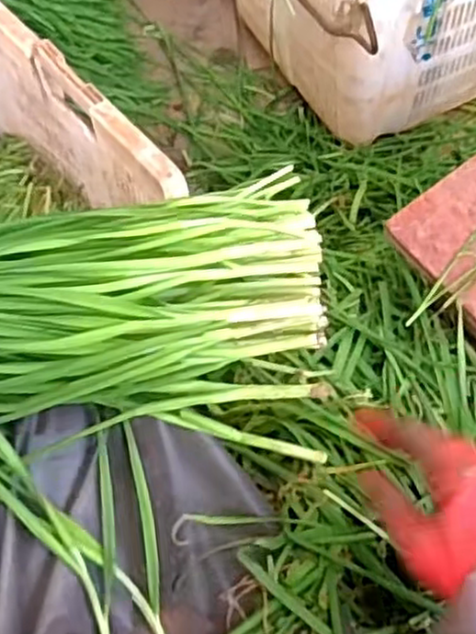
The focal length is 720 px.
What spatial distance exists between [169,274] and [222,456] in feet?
0.533

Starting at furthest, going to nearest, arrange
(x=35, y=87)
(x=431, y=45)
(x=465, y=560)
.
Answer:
1. (x=431, y=45)
2. (x=35, y=87)
3. (x=465, y=560)

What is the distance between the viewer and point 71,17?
3.409 ft

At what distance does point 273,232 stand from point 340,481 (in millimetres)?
245

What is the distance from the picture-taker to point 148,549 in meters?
0.432

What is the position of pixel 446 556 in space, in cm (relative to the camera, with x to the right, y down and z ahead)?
(10.8, 12.3, 37.1)

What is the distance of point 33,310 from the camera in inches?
14.77

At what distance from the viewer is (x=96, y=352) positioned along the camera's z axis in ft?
1.242

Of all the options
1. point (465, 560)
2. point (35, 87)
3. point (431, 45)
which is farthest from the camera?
point (431, 45)

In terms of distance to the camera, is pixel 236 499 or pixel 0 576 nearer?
pixel 0 576

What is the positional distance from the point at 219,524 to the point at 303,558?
2.42 inches

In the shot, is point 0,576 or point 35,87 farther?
point 35,87

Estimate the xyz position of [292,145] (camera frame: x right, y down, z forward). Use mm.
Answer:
(89, -275, 1138)

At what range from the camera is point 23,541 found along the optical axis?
0.409 meters

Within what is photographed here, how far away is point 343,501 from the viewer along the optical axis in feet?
1.766

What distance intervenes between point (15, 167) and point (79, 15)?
0.868ft

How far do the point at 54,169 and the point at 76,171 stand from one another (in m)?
0.069

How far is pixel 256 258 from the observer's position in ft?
1.221

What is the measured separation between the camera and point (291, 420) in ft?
1.915

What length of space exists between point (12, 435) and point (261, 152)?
0.796 meters

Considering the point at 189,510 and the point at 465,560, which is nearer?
the point at 465,560

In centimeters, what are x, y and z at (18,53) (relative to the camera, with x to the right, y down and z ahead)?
(-23.8, -28.9, 79.2)

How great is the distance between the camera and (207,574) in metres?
0.484
